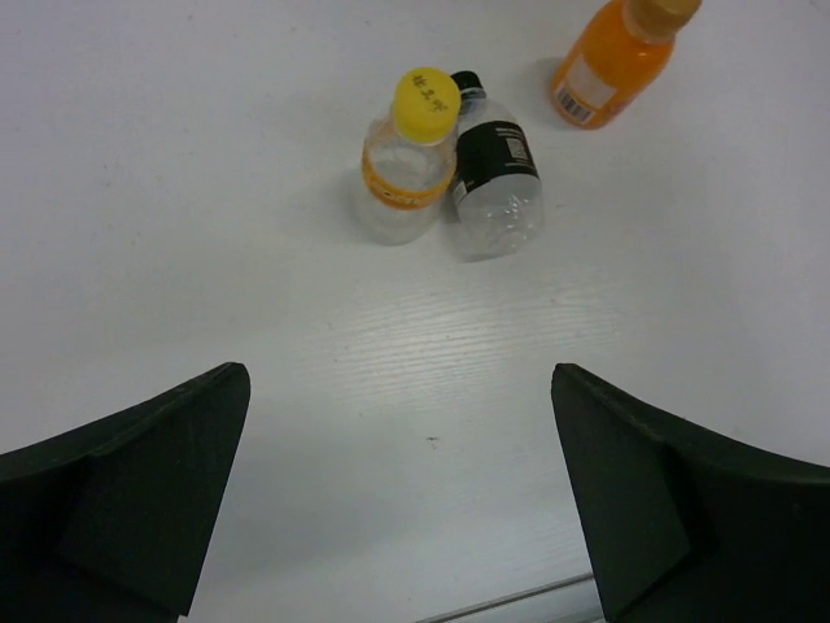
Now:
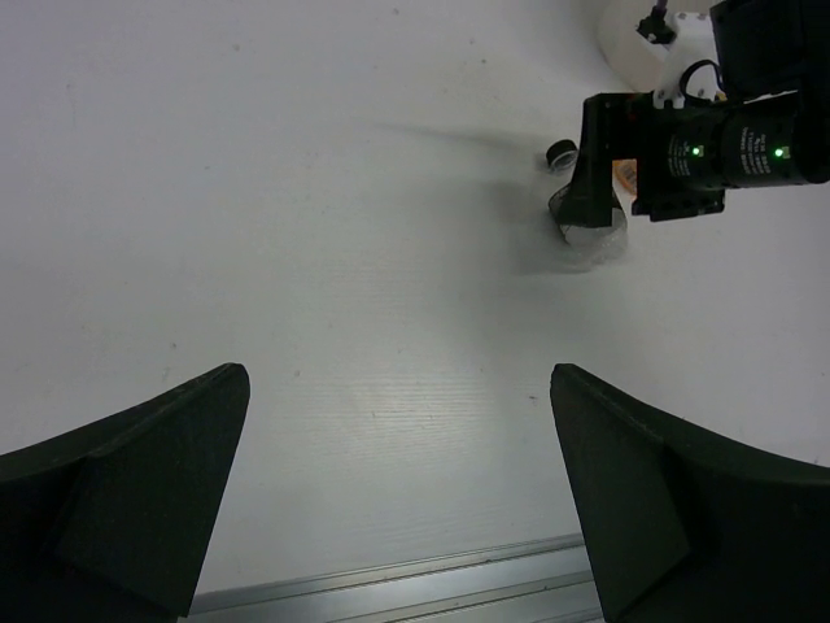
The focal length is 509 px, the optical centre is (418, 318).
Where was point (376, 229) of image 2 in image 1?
[207, 254]
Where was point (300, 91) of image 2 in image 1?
[86, 81]
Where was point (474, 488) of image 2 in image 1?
[358, 564]
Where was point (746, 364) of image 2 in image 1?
[742, 341]
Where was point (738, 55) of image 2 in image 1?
moved
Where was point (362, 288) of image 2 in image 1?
[194, 337]
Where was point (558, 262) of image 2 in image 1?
[464, 250]
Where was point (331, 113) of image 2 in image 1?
[132, 104]
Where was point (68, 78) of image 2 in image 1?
out of view
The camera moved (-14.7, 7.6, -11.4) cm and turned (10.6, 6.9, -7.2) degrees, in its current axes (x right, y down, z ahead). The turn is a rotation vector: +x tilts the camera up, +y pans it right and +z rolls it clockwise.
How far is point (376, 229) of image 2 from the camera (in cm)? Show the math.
Same point in image 1: (207, 254)
Lens distortion: small
With the camera's turn undone = (207, 254) rotated by (-10.6, -6.9, 7.2) degrees = (138, 316)
Parallax in x = 138 − 376 = -238 px
Pixels from centre = 138 − 418 = -280 px
Depth = (focal length × move right − pixels from centre × move ahead) / parallax = (509 × (-14.7) − (-280) × (-11.4)) / (-238) = (-7482.3 − 3192) / (-238) = -10674.3 / (-238) = 44.8 cm
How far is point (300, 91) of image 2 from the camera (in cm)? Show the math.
Same point in image 1: (86, 81)
Lens distortion: small
With the camera's turn undone = (86, 81) rotated by (-10.6, -6.9, 7.2) degrees = (49, 130)
Parallax in x = 49 − 300 = -251 px
Pixels from centre = 49 − 418 = -369 px
Depth = (focal length × move right − pixels from centre × move ahead) / parallax = (509 × (-14.7) − (-369) × (-11.4)) / (-251) = (-7482.3 − 4206.6) / (-251) = -11688.9 / (-251) = 46.6 cm
